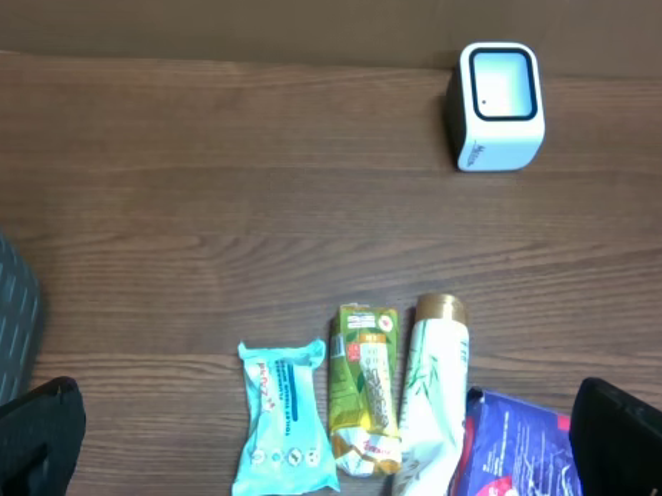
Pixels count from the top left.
Q: the depth at the green packet at x=366, y=325? Use centimetres. Round it.
A: 40
Q: can u tell if the green packet at x=366, y=325 is left or right of gripper
A: right
Q: Tell me the along-axis distance from the gripper's tips to the teal packet at x=286, y=466. Use centimetres. Round it.
A: 18
Q: left/right + up/down from the tool axis to the teal packet at x=286, y=466
Use centimetres. Round it.
A: 3 left / 25 down
Q: I need the distance from the fingertips to the purple pack. Use centimetres. Round it.
A: 33
